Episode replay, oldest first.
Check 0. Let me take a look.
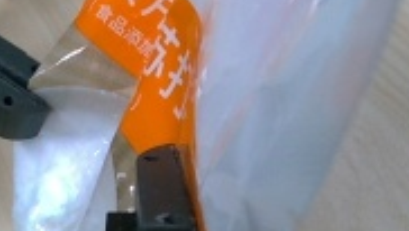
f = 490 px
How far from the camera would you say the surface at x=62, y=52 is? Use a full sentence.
The surface at x=62, y=52 lies at roughly 0.133 m from the camera.

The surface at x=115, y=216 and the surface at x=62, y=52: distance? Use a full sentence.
In the real scene, the surface at x=115, y=216 and the surface at x=62, y=52 are separated by 0.059 m, point to point.

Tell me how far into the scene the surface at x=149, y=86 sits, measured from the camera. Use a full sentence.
In camera coordinates, the surface at x=149, y=86 has a depth of 0.116 m.

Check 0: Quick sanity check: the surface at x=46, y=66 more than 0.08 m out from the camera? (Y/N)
Y.

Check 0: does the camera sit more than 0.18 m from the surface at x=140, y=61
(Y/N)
N.

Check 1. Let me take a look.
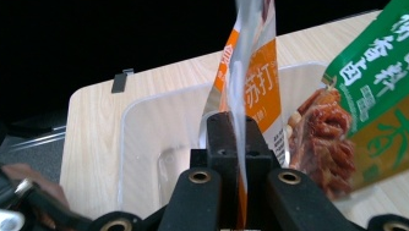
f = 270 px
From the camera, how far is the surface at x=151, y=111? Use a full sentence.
From the viewpoint of this photo, the surface at x=151, y=111 is 0.303 m away.

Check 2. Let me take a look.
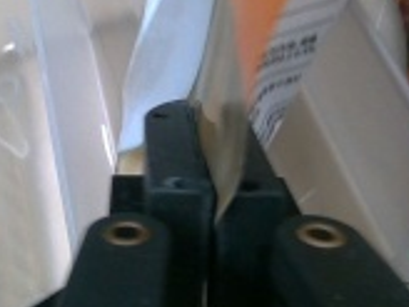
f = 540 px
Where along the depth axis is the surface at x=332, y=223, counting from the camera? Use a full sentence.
In this image, the depth of the surface at x=332, y=223 is roughly 0.077 m.

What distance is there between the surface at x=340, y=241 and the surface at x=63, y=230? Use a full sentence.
The segment joining the surface at x=340, y=241 and the surface at x=63, y=230 has a length of 0.133 m.

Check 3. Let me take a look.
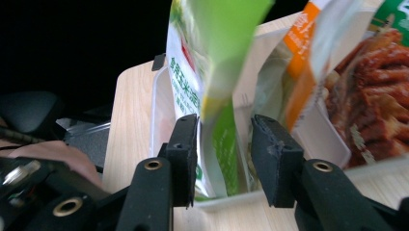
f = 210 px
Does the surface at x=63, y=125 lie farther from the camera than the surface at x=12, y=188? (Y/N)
Y.

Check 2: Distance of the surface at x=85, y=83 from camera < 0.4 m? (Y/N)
Y.

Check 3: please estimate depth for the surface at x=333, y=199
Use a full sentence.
The camera sees the surface at x=333, y=199 at a depth of 0.055 m.

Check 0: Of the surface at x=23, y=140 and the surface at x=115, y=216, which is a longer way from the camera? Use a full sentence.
Between the surface at x=23, y=140 and the surface at x=115, y=216, the greater distance from the camera belongs to the surface at x=23, y=140.

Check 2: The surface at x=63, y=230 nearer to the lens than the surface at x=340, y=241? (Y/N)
N.

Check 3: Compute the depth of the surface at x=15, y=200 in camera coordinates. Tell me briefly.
The surface at x=15, y=200 is at a depth of 0.118 m.

